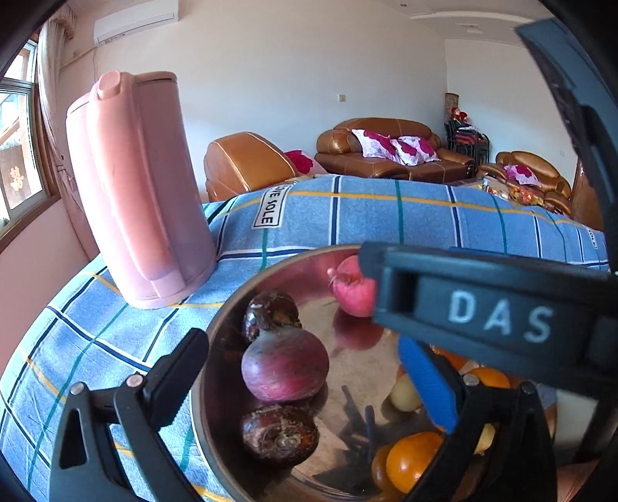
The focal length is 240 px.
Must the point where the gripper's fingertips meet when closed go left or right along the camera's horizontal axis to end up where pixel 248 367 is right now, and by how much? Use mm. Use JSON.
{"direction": "left", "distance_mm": 30}

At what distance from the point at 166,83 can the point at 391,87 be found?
343.7 cm

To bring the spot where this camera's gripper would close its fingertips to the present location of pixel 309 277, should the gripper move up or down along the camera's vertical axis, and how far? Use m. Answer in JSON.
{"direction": "up", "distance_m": 0.023}

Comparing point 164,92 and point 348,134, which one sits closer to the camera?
point 164,92

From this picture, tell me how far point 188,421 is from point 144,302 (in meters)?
0.15

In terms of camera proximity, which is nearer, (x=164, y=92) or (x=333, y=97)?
(x=164, y=92)

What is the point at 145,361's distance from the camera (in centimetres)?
16.3

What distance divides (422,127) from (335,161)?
1.77m

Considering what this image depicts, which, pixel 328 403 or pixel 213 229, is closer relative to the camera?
pixel 328 403

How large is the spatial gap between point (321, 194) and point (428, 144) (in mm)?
3049

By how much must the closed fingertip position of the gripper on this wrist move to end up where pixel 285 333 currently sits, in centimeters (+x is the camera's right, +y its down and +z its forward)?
(-1.0, 0.5, 0.2)

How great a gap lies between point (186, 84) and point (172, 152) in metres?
2.18

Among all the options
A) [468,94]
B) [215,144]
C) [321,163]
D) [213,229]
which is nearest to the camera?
[213,229]

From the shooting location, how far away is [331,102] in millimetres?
2197

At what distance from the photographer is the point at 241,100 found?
179.0cm

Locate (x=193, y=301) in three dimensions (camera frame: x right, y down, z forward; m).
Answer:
(-0.113, 0.039, 0.227)

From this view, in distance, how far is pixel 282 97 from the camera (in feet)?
6.38

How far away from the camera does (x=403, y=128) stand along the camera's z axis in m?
2.47

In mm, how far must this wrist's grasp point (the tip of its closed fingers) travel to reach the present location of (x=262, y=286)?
67

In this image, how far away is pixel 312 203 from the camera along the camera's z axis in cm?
27.4

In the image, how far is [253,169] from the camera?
3.388ft

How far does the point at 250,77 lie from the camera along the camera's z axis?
5.565 feet

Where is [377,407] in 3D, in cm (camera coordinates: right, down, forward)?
(5.0, 9.5, 13.0)

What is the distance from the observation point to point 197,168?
1.95 metres

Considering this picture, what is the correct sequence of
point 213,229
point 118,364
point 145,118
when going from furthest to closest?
point 213,229, point 118,364, point 145,118

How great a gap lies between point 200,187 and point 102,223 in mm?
2163

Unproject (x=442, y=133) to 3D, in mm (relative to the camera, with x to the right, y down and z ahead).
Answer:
(2450, -2283, 3142)
